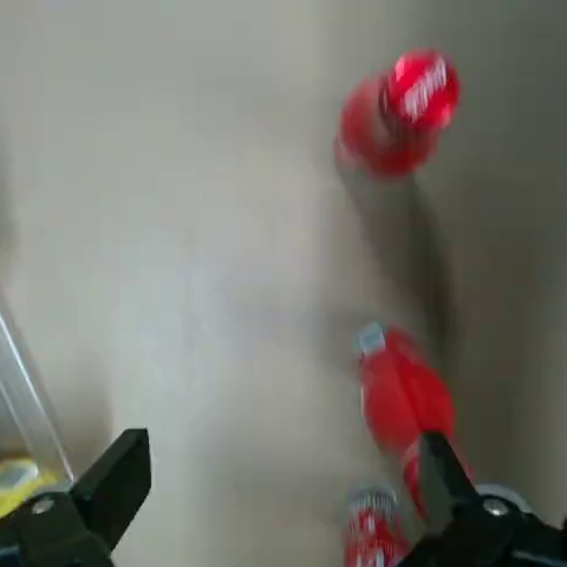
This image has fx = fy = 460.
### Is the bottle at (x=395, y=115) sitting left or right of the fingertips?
Pretty sure it's right.

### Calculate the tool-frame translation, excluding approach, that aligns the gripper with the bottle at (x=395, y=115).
Go 0.039 meters right and 0.113 meters up.

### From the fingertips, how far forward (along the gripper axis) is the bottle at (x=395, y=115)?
0.028 meters forward.

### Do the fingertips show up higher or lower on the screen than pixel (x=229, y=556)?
The fingertips are higher in the frame.

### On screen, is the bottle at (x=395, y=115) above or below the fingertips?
The bottle at (x=395, y=115) appears above the fingertips in the picture.

